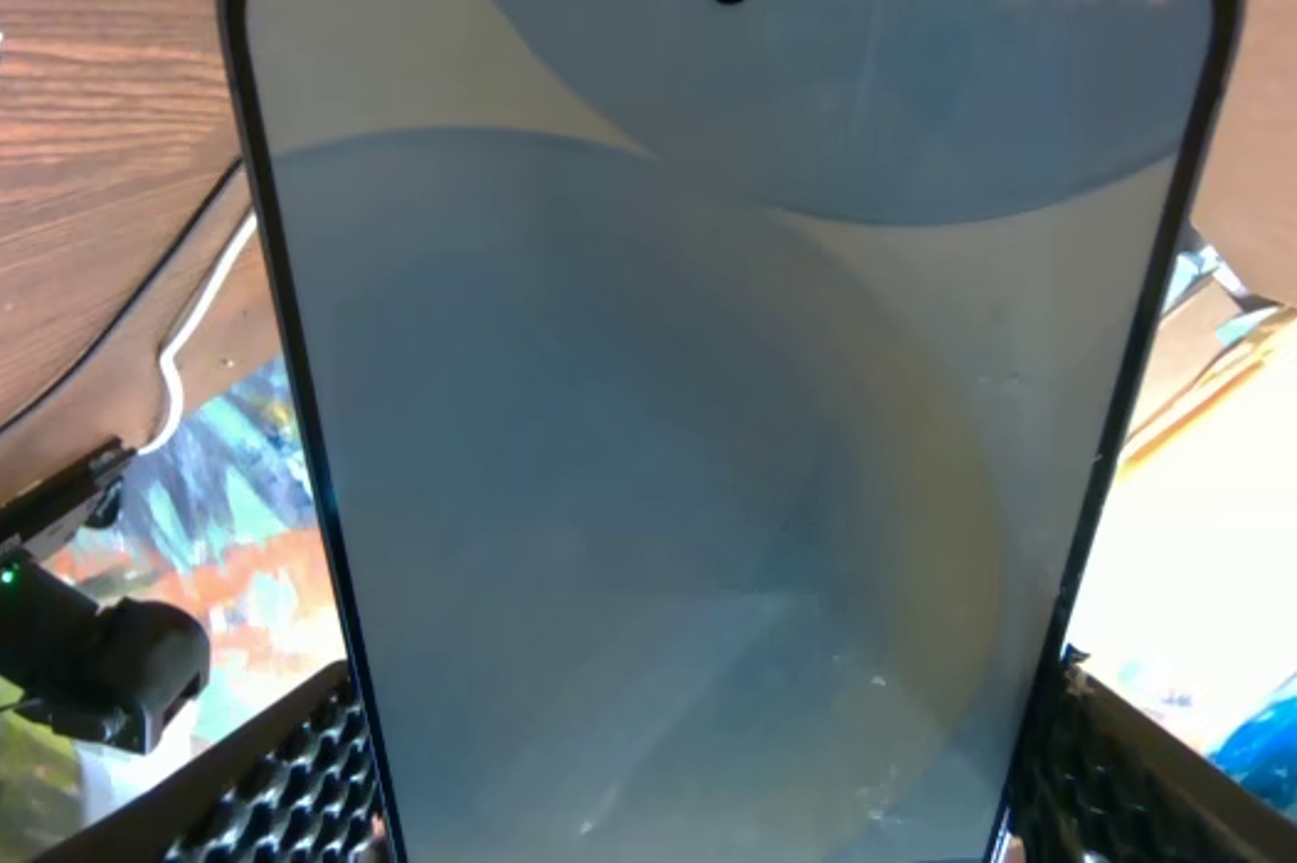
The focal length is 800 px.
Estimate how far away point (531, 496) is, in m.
0.075
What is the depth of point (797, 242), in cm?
6.5
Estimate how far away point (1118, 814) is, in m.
0.073
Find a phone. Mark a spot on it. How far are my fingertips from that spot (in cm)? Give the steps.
Where the fingertips would meet: pixel (657, 704), depth ≈ 9.5 cm
Phone: pixel (721, 233), depth ≈ 6.5 cm
Forward = object depth - fingertip depth = 6.5 - 9.5 = -3.0 cm
Right of the fingertips ≈ 0.5 cm
Down from the fingertips ≈ -4.9 cm
Total distance = √(forward² + right² + down²) = √((-3.0)² + 0.5² + (-4.9)²) = 5.8 cm
